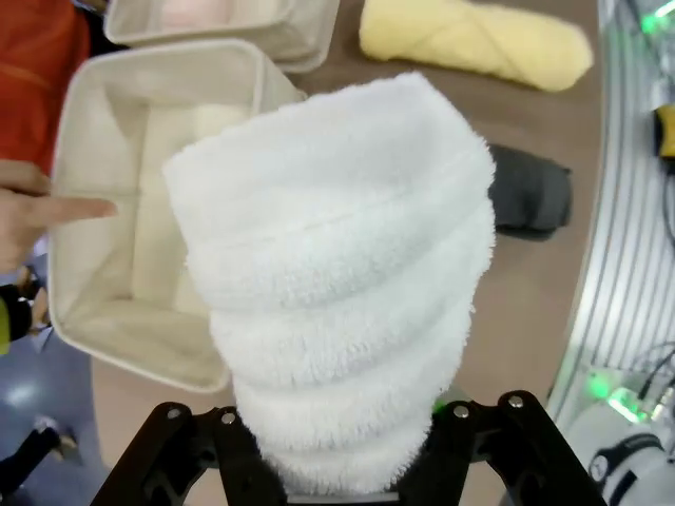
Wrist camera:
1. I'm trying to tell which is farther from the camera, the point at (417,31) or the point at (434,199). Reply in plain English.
Of the point at (417,31) and the point at (434,199), the camera is farther from the point at (417,31).
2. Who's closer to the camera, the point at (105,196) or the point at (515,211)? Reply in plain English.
Weighing the point at (105,196) against the point at (515,211) for camera distance, the nearer is the point at (515,211).
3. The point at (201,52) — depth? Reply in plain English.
The point at (201,52) sits 0.272m from the camera.
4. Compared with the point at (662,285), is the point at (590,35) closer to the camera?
yes
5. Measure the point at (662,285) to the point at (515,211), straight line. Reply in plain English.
The point at (515,211) lies at a distance from the point at (662,285) of about 0.424m.
